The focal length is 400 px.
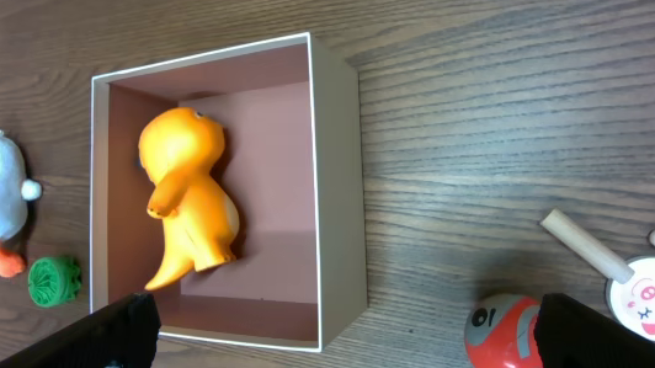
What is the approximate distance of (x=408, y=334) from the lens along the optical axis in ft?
0.996

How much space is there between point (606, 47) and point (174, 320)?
361 mm

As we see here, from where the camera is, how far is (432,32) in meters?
0.300

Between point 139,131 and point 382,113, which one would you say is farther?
point 139,131

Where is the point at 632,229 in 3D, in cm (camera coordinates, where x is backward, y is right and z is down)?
(-24.7, 19.5, 2.9)

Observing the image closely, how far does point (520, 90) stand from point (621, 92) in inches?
2.41

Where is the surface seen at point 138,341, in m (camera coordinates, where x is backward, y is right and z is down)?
(-0.091, -0.042, 0.035)

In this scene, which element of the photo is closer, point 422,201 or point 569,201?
point 569,201

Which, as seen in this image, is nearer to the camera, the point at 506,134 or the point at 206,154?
the point at 506,134

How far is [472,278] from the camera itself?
0.938ft

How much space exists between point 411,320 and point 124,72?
286 mm

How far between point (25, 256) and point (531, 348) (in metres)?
0.539

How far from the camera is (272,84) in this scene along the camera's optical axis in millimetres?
344

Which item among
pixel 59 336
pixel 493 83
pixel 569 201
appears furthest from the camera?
pixel 493 83

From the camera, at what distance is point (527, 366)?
0.716 ft

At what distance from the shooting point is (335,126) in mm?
265

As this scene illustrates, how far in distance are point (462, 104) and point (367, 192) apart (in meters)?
0.099

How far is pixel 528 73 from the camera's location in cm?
27.3

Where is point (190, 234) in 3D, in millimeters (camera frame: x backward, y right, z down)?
(-309, -104, 38)

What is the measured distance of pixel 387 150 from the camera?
0.312 meters

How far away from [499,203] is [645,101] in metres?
0.111

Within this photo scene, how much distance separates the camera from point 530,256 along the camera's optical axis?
0.271 m

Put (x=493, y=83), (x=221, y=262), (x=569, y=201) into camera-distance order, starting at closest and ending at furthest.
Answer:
(x=569, y=201), (x=493, y=83), (x=221, y=262)
